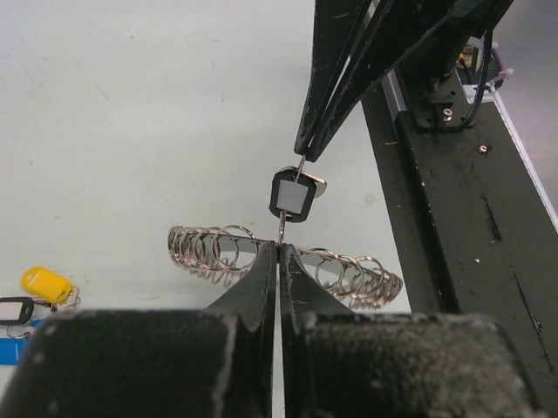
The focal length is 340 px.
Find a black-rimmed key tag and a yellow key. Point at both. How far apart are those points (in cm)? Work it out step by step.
Black-rimmed key tag: pixel (16, 309), depth ≈ 27.5 cm
Yellow key: pixel (44, 283), depth ≈ 29.0 cm
Offset in the image plane ≈ 2.2 cm
Depth offset = 29.0 − 27.5 = 1.5 cm
Total distance = √(offset in the image plane² + depth offset²) = √(2.2² + 1.5²) = 2.7 cm
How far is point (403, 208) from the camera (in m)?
0.35
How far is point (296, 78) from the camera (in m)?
0.41
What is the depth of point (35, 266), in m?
0.30
